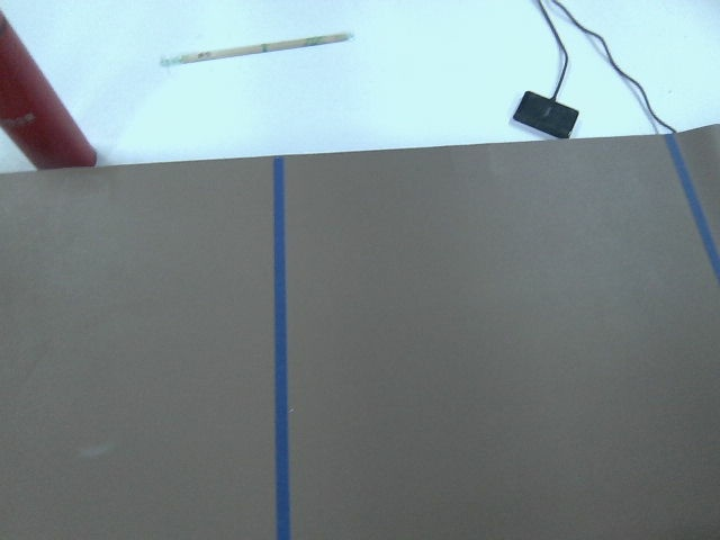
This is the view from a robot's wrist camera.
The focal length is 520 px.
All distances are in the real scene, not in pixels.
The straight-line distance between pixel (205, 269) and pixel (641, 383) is 380 mm.
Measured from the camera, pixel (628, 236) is 479 mm away.
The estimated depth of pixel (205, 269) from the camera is 455 mm.
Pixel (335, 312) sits 445 mm from the camera.
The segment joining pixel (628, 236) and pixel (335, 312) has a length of 277 mm.
